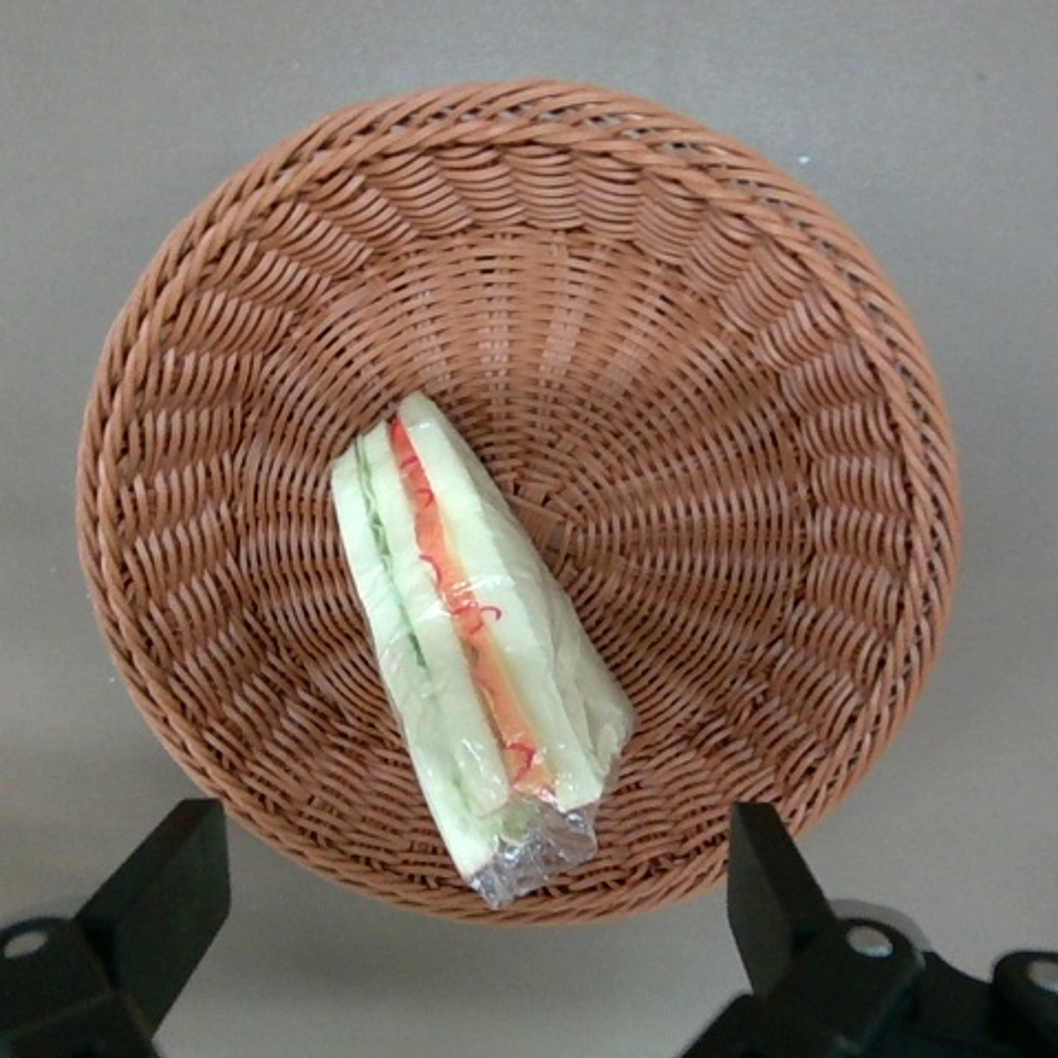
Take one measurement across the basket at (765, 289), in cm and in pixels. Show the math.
Real span: about 29.0 cm
Opposite edges: (146, 718), (888, 284)
Span in pixels = sqrt((888 - 146)^2 + (718 - 284)^2) = 860 px
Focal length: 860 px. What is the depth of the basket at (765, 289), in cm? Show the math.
Distance from the camera = focal length * real span / span in pixels = 860 * 29.0 / 860 = 29.0 cm
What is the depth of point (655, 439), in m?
0.313
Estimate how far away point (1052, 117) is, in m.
0.286
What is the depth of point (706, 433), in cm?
31.0
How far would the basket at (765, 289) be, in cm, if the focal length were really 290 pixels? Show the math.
Distance from the camera = focal length * real span / span in pixels = 290 * 29.0 / 860 = 9.8 cm
